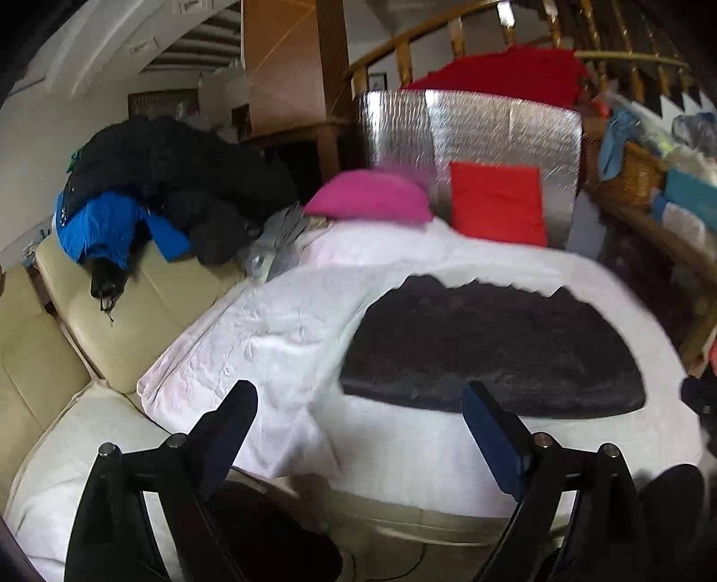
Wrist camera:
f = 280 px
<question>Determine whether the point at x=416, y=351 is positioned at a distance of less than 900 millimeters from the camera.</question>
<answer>Yes.</answer>
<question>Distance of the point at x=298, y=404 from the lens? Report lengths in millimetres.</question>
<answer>379 millimeters.</answer>
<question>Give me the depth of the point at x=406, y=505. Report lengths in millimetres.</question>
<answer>277 millimeters.</answer>
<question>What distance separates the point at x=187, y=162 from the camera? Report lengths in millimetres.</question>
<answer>505 millimeters.</answer>
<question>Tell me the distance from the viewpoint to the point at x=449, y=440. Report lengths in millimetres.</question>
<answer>322 millimeters.</answer>
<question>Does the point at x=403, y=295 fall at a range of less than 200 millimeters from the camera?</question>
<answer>No.</answer>
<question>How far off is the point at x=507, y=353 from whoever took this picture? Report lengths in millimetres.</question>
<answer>337 millimeters.</answer>
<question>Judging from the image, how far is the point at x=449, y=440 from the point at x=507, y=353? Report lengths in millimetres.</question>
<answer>143 millimeters.</answer>
